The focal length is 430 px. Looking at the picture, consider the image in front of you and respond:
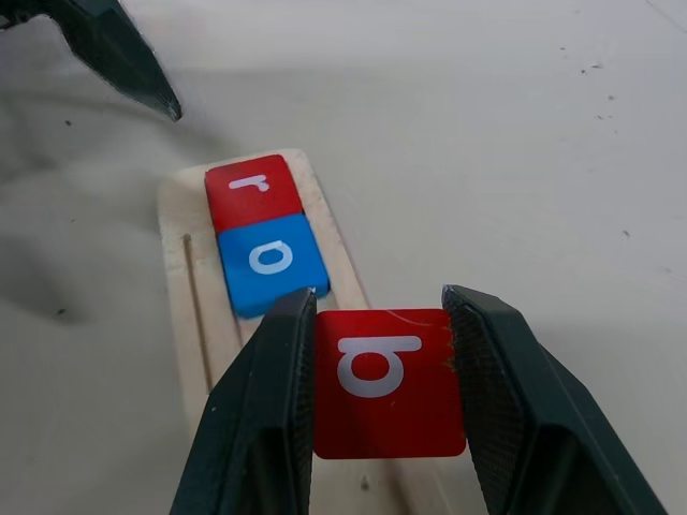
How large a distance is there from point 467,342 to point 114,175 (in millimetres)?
152

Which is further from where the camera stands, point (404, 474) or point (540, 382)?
point (404, 474)

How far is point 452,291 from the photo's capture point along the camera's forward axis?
9.6 centimetres

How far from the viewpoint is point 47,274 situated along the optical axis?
145 millimetres

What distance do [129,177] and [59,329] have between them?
6.6 cm

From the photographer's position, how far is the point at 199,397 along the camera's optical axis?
0.119 meters

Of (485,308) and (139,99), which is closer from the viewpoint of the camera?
(485,308)

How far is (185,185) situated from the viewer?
165 millimetres

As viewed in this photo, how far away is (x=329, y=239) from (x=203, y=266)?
0.144ft

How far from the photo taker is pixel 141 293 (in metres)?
0.140

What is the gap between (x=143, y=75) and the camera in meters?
0.123

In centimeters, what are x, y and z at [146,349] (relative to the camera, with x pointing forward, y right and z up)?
(12.9, -5.9, -2.8)

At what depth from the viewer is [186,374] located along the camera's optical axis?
12.3 centimetres

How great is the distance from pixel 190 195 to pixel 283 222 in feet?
0.139

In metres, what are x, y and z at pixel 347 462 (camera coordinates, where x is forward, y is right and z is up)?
(0.110, 0.002, -0.053)

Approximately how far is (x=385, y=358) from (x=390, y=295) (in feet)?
0.165

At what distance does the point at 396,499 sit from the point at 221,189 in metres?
0.115

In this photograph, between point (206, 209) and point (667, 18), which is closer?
point (206, 209)

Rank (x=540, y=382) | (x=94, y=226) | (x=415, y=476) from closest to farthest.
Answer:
1. (x=540, y=382)
2. (x=415, y=476)
3. (x=94, y=226)

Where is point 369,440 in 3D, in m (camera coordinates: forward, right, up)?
(0.086, 0.006, -0.037)

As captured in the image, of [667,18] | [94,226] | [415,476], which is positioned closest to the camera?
[415,476]

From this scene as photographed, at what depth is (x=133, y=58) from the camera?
0.122 m

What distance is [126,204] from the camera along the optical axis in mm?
161
